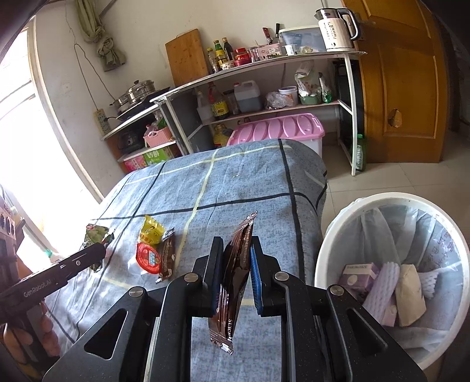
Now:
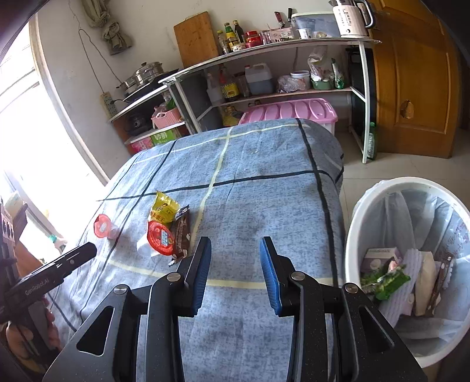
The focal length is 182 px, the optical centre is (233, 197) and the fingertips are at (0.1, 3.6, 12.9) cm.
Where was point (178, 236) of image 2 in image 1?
[164, 257]
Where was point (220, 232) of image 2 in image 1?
[200, 253]
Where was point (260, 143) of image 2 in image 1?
[242, 166]
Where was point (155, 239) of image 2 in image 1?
[143, 259]
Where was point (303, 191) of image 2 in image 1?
[277, 214]
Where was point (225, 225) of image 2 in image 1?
[205, 247]
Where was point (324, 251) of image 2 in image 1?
[294, 271]
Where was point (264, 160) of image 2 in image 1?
[244, 184]
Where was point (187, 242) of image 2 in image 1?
[172, 262]
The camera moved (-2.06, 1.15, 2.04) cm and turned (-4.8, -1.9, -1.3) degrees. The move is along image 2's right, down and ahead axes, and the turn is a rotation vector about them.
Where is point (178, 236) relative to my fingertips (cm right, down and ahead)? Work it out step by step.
Same point in image 1: (164, 257)
Lens distortion: small
Corrected for the turn = (164, 257) rotated by (4.8, 1.9, 1.3) degrees = (171, 238)
Parallax in x = 171 - 178 = -7 px, too small to triangulate
Estimated depth ≈ 21.7 cm
Right of the camera ≈ -6.9 cm
Down from the camera ≈ 4.9 cm
From the fingertips = (right, down, depth) - fingertips = (-6.9, 4.9, 21.7) - (0.1, 3.6, 12.9) = (-7.0, 1.3, 8.8) cm
Between the fingers? no
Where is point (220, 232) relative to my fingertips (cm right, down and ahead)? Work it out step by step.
Same point in image 1: (200, 253)
Lens distortion: too large to triangulate
Estimated depth ≈ 21.4 cm
Right of the camera = (x - centre x) · depth / focal length = (220 - 233) · 21.4 / 182 = -1.5 cm
Down from the camera = (y - centre y) · depth / focal length = (232 - 197) · 21.4 / 182 = 4.1 cm
From the fingertips = (right, down, depth) - fingertips = (-1.5, 4.1, 21.4) - (0.1, 3.6, 12.9) = (-1.6, 0.5, 8.5) cm
Between the fingers? no
